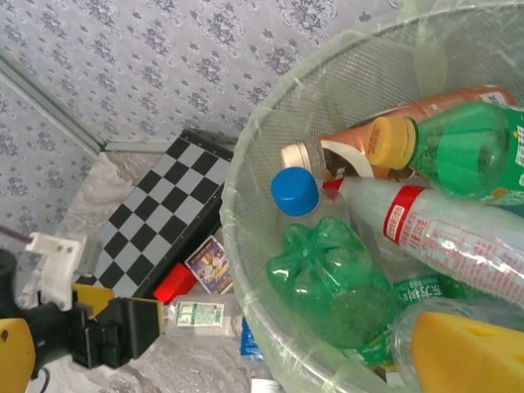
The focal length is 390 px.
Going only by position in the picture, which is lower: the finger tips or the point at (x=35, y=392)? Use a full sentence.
The point at (x=35, y=392) is lower in the picture.

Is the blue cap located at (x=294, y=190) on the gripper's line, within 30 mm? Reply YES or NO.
NO

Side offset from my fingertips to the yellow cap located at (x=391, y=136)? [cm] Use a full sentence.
The side offset from the fingertips to the yellow cap located at (x=391, y=136) works out to 10.0 cm right.

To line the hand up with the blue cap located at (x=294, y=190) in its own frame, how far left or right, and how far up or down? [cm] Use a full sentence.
To line the gripper up with the blue cap located at (x=294, y=190) in its own frame, it should move 5.0 cm right and 3.9 cm down.

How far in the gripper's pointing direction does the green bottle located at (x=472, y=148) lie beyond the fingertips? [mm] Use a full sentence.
The approach depth from the fingertips to the green bottle located at (x=472, y=148) is about 138 mm.

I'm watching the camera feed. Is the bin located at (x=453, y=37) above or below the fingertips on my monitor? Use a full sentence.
The bin located at (x=453, y=37) appears above the fingertips in the image.

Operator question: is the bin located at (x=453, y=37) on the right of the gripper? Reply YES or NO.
YES

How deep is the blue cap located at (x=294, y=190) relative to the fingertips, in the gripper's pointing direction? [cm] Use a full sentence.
Depth-wise, along the approach, the blue cap located at (x=294, y=190) lies in front of the fingers by 16.2 cm.

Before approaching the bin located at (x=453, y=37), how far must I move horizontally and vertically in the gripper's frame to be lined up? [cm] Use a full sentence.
To line the gripper up with the bin located at (x=453, y=37) in its own frame, it should move 16.5 cm right and 5.4 cm up.

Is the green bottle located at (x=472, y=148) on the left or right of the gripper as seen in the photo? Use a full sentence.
In this image, the green bottle located at (x=472, y=148) sits on the gripper's right.

